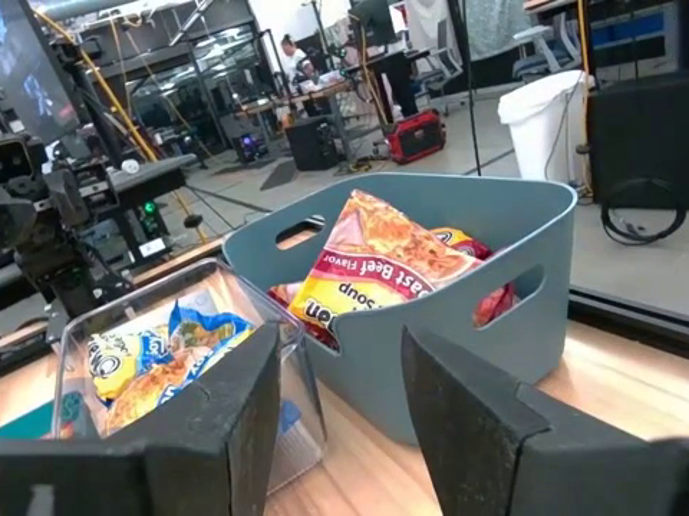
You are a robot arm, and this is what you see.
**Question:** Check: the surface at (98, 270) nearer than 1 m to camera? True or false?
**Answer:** True

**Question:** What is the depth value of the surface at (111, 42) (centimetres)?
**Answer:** 430.6 cm

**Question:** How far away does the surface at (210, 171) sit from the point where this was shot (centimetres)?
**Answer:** 504.7 cm

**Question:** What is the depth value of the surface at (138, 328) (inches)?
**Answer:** 16.6 in

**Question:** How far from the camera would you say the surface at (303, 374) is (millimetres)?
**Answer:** 273 mm

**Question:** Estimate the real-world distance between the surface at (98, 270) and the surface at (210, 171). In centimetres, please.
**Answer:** 461.6 cm

